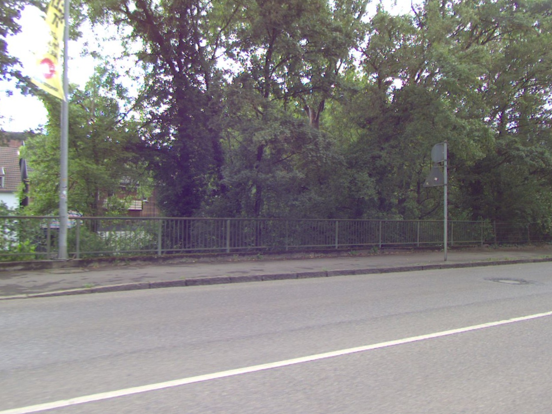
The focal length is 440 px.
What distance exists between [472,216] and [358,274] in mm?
13606

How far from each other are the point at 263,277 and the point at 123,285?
10.4 ft

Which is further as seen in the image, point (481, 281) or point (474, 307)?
point (481, 281)

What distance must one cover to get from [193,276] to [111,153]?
8.37 metres

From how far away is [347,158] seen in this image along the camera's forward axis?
1662 centimetres

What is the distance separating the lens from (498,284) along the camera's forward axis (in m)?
10.2

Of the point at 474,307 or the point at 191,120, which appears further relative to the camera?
the point at 191,120

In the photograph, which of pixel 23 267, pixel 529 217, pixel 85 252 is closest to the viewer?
pixel 23 267

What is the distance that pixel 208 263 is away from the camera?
11.0 meters

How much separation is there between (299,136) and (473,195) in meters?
12.1

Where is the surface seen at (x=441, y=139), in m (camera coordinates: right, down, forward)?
(5.16, -2.04, 14.46)

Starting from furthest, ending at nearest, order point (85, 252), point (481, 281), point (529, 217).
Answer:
point (529, 217), point (85, 252), point (481, 281)

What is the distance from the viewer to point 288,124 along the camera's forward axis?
1362 centimetres

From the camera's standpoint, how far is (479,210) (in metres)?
21.7

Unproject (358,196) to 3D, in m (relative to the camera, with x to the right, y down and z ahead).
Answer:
(3.24, -0.38, 18.03)

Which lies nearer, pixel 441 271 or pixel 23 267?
pixel 23 267

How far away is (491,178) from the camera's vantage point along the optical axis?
22123mm

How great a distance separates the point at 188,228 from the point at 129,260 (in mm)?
4149

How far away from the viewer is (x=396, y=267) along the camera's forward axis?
40.6 feet

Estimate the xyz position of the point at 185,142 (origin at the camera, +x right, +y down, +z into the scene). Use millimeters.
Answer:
(-3464, -2355, 16446)

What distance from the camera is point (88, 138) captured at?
54.5 ft

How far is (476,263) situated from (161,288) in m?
10.3

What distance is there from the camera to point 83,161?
13250 mm
